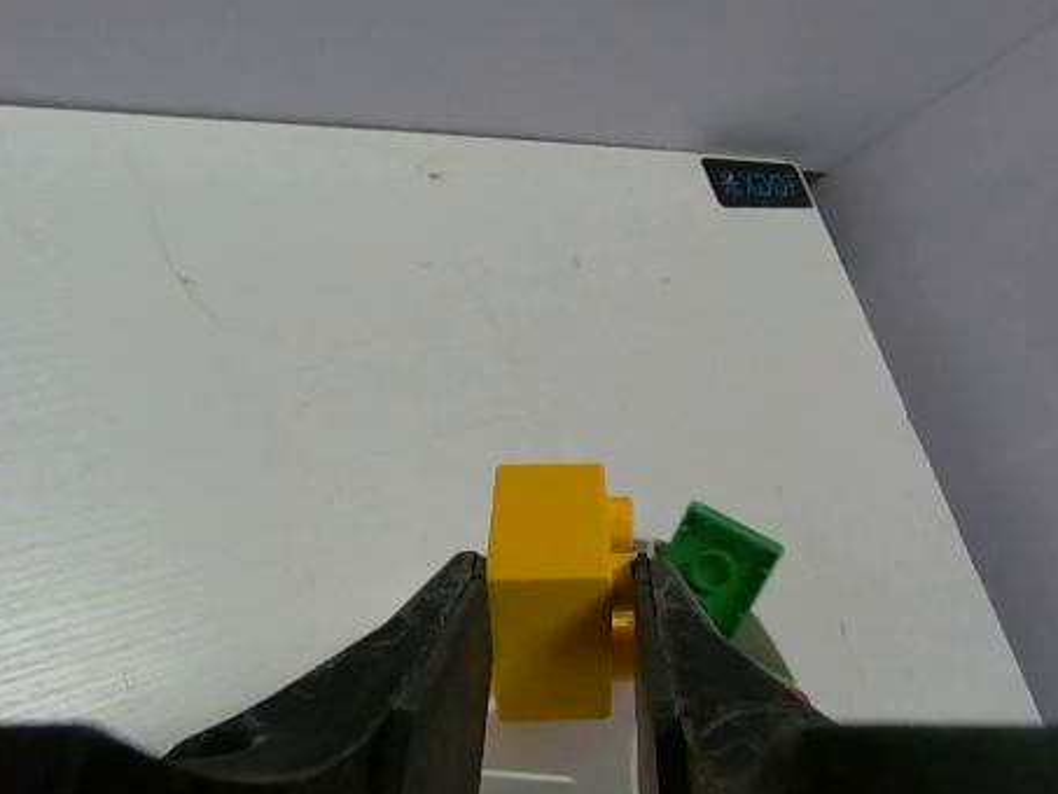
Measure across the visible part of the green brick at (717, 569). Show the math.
Real size: about 3.1 cm
Edge pixels: (668, 542), (757, 592)
Apparent size = sqrt((757 - 668)^2 + (592 - 542)^2) = 102 px
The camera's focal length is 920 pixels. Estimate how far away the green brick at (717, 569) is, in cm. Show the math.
Depth = focal length * real size / apparent size = 920 * 3.1 / 102 = 28.0 cm
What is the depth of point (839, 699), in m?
0.472
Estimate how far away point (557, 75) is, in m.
0.417
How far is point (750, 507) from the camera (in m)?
0.476
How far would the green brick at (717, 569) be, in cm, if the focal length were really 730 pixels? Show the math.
Depth = focal length * real size / apparent size = 730 * 3.1 / 102 = 22.2 cm
